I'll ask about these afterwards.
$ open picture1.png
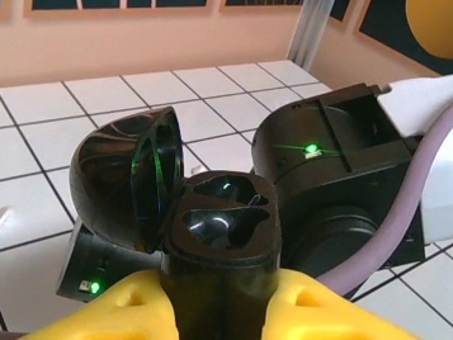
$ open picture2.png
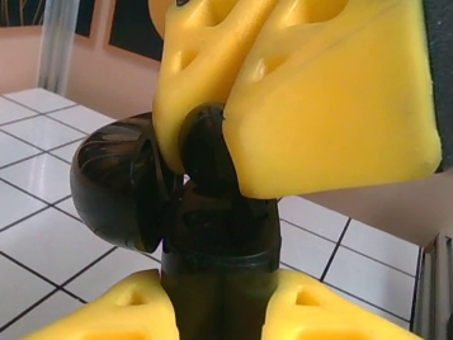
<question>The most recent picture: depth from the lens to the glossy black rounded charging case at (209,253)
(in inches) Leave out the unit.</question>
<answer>3.1</answer>
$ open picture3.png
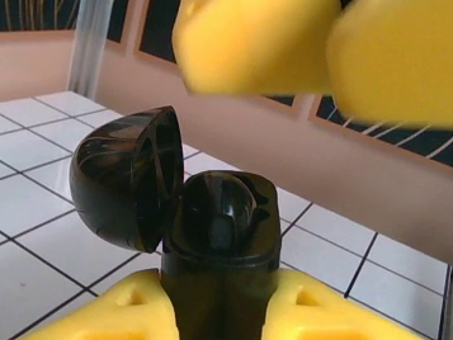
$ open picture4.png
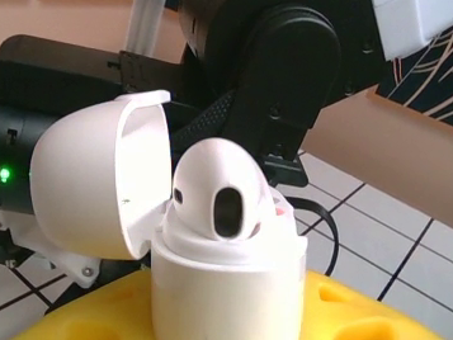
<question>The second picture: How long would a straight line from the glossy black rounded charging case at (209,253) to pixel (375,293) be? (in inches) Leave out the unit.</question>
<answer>21.4</answer>
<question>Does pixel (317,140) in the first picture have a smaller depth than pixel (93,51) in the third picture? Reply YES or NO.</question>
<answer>YES</answer>
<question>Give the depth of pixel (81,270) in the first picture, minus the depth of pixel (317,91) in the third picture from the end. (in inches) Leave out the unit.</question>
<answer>6.1</answer>
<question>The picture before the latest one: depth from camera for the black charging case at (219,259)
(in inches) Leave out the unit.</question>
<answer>3.1</answer>
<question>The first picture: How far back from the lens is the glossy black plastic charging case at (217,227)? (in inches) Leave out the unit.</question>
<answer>3.7</answer>
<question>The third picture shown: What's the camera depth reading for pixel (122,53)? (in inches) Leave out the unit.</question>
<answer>36.5</answer>
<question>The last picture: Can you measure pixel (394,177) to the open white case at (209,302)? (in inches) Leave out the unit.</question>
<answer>30.0</answer>
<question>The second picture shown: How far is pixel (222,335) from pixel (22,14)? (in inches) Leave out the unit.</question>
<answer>34.5</answer>
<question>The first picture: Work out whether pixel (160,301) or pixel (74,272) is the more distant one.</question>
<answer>pixel (74,272)</answer>
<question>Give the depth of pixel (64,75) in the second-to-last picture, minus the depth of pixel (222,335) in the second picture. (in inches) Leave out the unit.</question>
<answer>33.4</answer>
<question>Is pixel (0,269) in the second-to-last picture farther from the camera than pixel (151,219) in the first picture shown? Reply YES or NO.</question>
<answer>YES</answer>
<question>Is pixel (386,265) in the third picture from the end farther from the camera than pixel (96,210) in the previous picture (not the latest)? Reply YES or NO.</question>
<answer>YES</answer>
